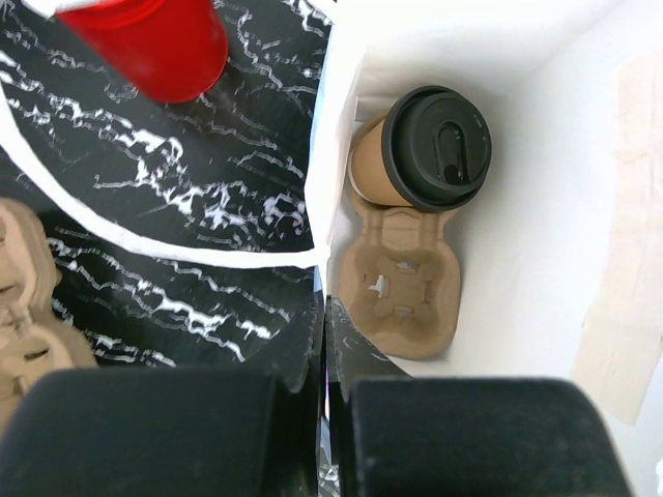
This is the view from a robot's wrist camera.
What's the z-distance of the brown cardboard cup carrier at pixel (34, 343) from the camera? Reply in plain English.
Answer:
Around 0.335 m.
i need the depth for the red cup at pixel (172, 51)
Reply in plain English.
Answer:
Looks like 0.313 m.
